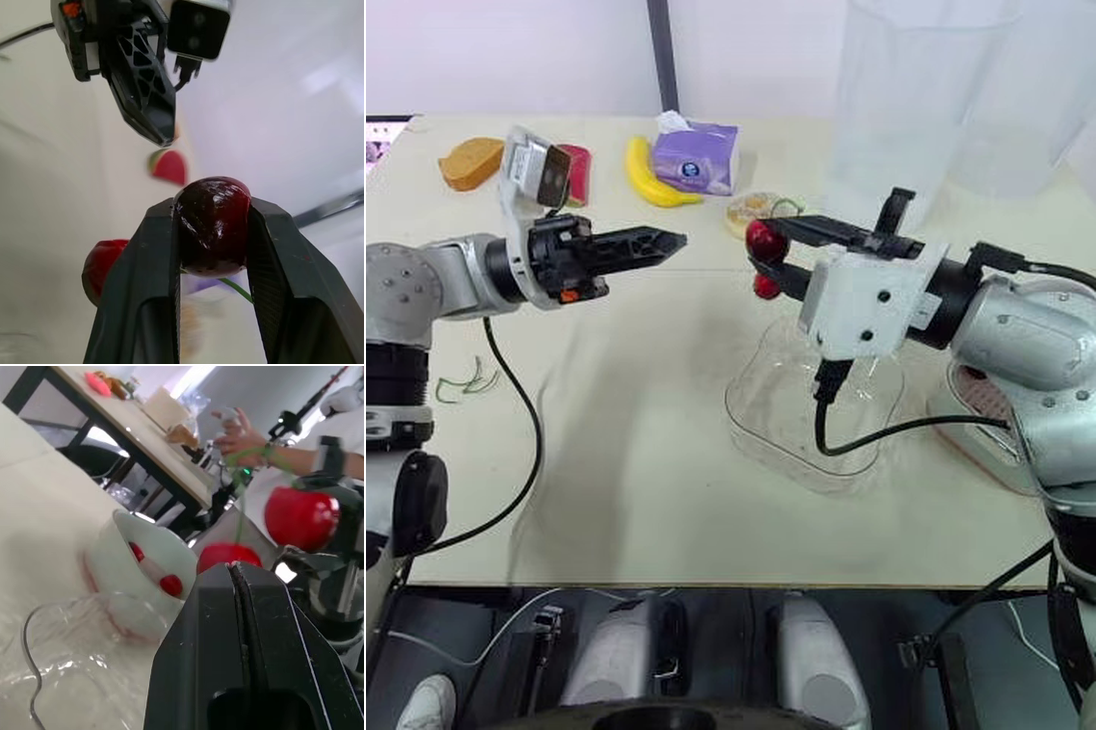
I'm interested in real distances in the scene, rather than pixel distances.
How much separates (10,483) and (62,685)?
29.2 centimetres

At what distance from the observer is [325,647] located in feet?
0.212

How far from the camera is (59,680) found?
306 millimetres

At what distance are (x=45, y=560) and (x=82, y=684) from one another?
151 millimetres

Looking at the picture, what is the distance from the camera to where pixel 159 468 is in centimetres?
126.2

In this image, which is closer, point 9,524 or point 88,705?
point 88,705

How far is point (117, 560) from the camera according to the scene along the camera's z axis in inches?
15.70

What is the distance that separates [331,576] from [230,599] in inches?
7.11

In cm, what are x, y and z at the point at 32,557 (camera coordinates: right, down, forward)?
(-15.6, 1.0, 40.2)

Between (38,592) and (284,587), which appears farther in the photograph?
(38,592)

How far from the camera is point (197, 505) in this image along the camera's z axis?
4.236 ft

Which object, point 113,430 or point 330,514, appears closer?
point 330,514

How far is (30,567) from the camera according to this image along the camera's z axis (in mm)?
386

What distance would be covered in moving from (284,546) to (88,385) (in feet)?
4.295

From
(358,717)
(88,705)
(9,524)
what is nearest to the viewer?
(358,717)

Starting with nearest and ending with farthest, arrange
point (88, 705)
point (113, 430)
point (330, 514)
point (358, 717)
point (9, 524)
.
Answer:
1. point (358, 717)
2. point (330, 514)
3. point (88, 705)
4. point (9, 524)
5. point (113, 430)

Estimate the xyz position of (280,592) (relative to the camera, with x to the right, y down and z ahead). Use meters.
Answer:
(0.019, 0.009, 0.074)

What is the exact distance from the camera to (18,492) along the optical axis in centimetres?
48.4

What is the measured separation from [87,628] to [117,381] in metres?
1.442

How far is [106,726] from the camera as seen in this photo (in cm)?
30.5

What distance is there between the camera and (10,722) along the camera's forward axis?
0.249m

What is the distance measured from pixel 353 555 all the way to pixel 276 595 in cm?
17.4

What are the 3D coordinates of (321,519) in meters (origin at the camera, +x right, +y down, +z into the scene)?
(0.063, -0.013, 0.168)
